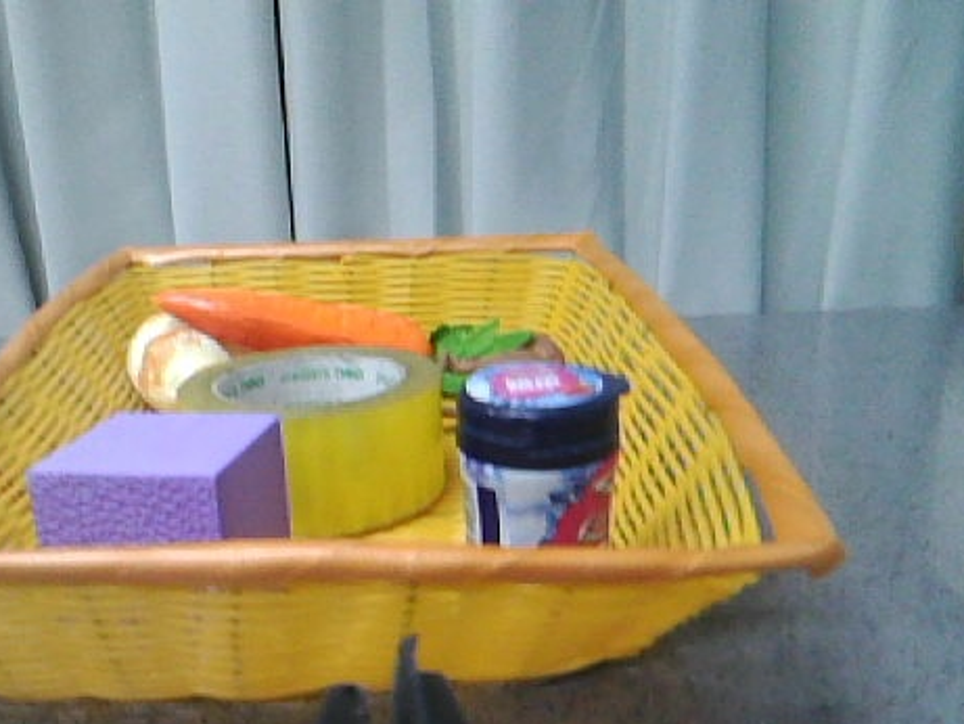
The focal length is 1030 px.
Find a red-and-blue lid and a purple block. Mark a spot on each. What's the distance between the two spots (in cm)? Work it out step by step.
Red-and-blue lid: at (542, 448), depth: about 28.2 cm
Purple block: at (157, 482), depth: about 29.3 cm
Difference in the image plane: about 10.8 cm
Depth difference = 29.3 - 28.2 = 1.1 cm
Straight-line distance = sqrt(difference in the image plane^2 + depth difference^2) = sqrt(10.8^2 + 1.1^2) = 10.9 cm
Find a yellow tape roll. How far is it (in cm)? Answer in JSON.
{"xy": [325, 434], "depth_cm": 38.1}
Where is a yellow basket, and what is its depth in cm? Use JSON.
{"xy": [274, 607], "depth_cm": 26.2}
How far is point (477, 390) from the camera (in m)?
0.297
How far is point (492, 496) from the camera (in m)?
0.295
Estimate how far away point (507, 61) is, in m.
0.672
